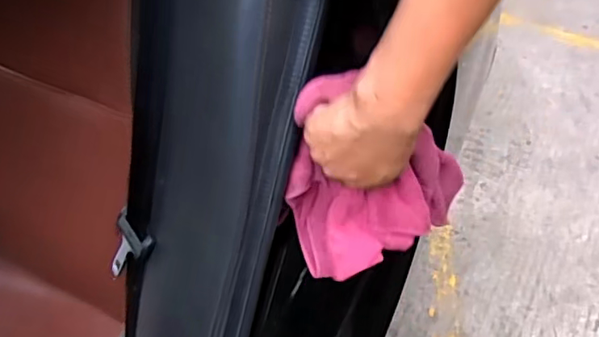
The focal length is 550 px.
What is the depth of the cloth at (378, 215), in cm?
52.8
